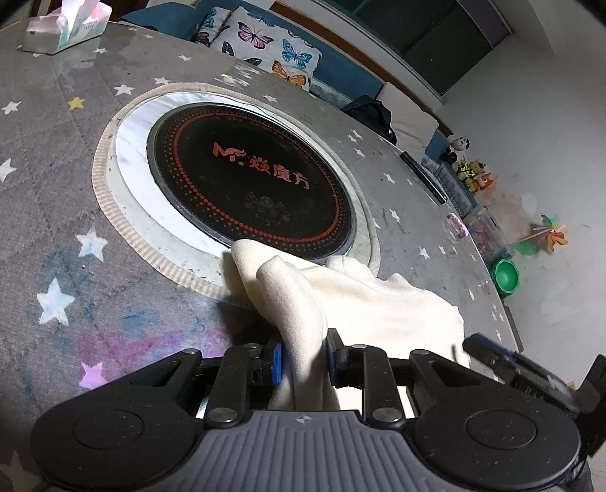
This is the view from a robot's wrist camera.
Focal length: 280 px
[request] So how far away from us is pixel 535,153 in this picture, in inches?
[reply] 62.1
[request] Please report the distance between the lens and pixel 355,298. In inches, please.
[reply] 8.0
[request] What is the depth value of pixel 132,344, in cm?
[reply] 12.0
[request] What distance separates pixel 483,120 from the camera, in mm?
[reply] 2031
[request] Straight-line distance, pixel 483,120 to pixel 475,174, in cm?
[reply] 63.3
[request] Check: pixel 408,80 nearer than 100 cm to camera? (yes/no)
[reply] no
